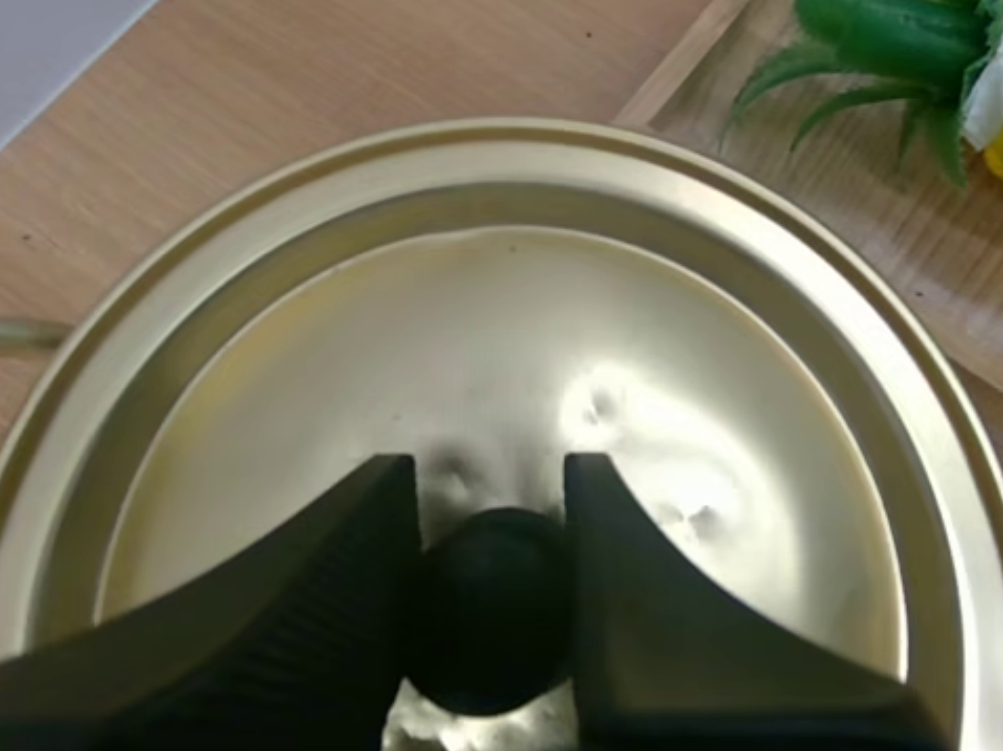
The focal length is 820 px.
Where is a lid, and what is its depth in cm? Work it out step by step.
Position in the image: (492, 298)
Edges: (50, 372), (1000, 480)
Span in the image = sqrt((1000 - 50)^2 + (480 - 372)^2) = 956 px
True span: about 16.0 cm
Distance from the camera = focal length * true span / span in the image = 820 * 16.0 / 956 = 13.7 cm
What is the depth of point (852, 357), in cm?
14.3
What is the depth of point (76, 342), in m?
0.138
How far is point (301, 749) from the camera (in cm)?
8.1
